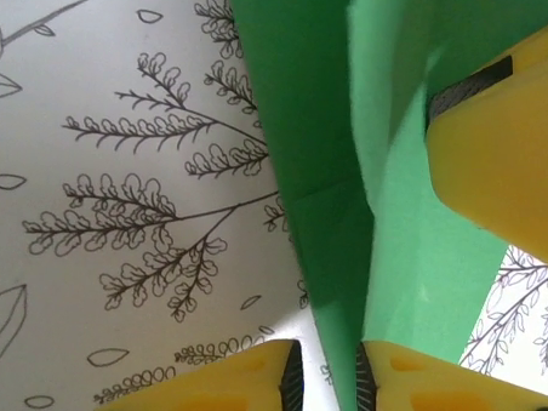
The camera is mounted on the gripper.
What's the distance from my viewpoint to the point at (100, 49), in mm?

About 86mm.

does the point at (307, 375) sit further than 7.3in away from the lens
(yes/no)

No.

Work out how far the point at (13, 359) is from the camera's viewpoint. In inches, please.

The camera is 3.5in from the point at (13, 359).

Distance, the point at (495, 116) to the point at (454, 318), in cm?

Looks like 7.6cm.

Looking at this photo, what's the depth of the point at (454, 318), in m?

Somewhere near 0.127m.

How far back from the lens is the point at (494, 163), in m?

Close to 0.070m.

